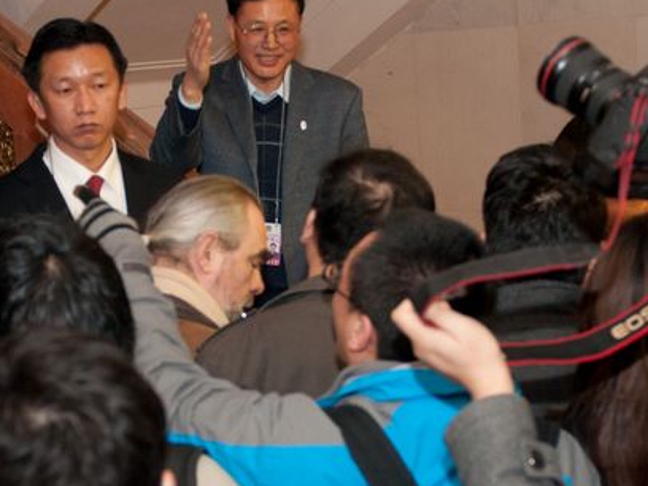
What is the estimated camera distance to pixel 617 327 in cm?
169

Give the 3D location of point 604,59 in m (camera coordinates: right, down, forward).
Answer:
(0.37, -0.24, 1.87)

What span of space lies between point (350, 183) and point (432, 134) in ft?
13.9

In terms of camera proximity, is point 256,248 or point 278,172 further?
point 278,172

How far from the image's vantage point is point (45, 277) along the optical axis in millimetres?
1899

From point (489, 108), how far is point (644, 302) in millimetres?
4822

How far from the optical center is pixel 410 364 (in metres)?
1.82

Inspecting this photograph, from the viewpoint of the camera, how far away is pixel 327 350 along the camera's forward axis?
8.06 feet

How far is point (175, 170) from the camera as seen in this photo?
3.85 m

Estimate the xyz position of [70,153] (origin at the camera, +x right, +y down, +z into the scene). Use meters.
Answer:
(-0.65, -0.23, 3.55)

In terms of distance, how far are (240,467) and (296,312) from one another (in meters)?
0.65

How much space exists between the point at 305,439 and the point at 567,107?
0.56 metres

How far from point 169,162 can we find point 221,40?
2.27 meters

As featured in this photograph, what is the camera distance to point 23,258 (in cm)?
192

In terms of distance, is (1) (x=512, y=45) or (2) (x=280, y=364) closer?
(2) (x=280, y=364)

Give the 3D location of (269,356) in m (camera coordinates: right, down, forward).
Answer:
(-0.10, 0.20, 2.43)

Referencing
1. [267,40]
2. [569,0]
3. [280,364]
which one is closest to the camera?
[280,364]

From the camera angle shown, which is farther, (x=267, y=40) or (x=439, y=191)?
(x=439, y=191)

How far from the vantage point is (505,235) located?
2489mm

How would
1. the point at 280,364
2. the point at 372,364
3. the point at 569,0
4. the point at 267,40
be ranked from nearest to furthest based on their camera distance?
the point at 372,364
the point at 280,364
the point at 267,40
the point at 569,0

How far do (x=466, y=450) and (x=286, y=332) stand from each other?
3.09ft

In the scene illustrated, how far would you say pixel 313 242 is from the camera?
8.41 feet

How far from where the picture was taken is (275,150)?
178 inches
